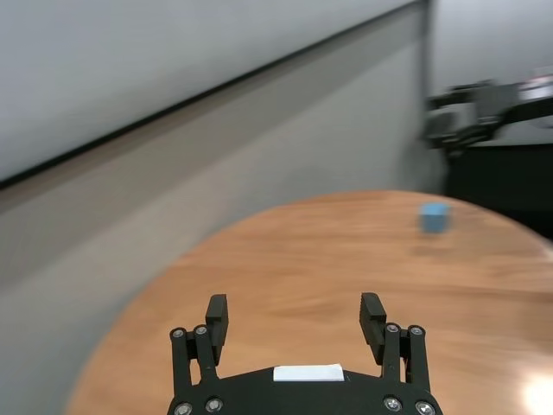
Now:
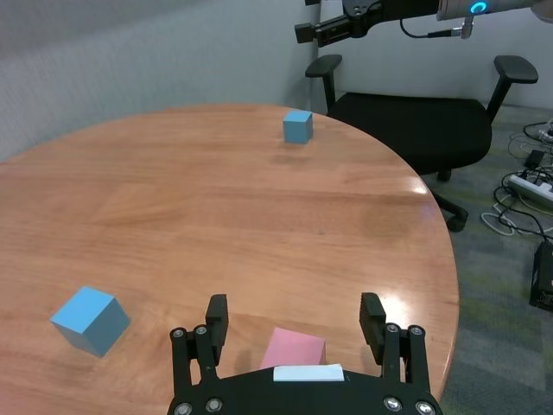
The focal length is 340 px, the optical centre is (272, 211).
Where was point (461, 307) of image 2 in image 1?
out of view
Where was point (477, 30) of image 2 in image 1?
out of view
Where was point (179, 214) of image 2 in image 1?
[337, 307]
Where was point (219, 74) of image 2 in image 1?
[339, 154]
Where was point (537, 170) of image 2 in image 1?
out of view
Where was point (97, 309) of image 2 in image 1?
hidden
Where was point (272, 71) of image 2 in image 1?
[386, 139]
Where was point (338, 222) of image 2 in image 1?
[493, 321]
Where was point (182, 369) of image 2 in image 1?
on the gripper
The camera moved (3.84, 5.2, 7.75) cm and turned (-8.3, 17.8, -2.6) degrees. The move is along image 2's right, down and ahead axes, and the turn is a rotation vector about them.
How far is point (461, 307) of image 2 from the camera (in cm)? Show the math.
In image 1: out of view, so can't triangulate
Estimated depth ≈ 105.9 cm
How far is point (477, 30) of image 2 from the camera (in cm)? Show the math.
In image 1: out of view, so can't triangulate
Estimated depth ≈ 110.1 cm
